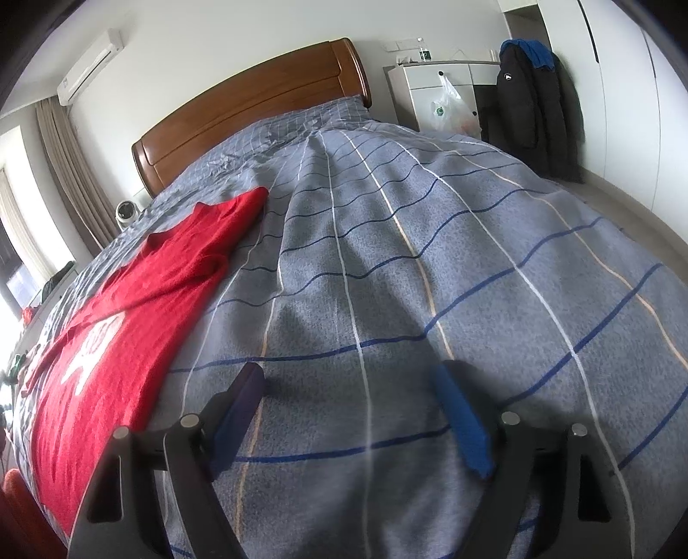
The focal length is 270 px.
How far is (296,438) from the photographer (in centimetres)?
9.1

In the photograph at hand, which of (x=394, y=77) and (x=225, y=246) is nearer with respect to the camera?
(x=225, y=246)

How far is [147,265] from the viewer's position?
11.70 inches

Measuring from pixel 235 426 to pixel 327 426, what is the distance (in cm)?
3.5

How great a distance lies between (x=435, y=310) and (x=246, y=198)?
11.44 inches

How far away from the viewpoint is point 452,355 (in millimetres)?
98

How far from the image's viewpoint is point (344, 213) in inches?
8.67

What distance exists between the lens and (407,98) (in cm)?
118.4

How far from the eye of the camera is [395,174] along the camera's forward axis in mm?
235

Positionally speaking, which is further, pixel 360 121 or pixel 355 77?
pixel 355 77

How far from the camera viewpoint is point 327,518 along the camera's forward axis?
6.7cm

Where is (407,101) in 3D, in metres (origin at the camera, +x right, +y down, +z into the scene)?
(0.346, -1.106, 1.197)

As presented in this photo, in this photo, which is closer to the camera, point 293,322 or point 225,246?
point 293,322

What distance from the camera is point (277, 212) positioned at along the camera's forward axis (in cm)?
27.9

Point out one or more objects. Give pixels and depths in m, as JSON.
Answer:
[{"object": "wooden headboard", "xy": [258, 112], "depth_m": 1.321}, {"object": "white cabinet", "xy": [421, 77], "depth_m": 1.019}, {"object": "grey checked bedspread", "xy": [430, 267], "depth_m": 0.137}, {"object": "red long-sleeved sweater", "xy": [129, 310], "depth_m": 0.217}]

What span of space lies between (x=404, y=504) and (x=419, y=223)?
0.160 metres

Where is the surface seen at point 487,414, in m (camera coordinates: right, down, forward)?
(0.043, 0.037, 0.067)

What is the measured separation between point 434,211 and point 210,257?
0.188 meters
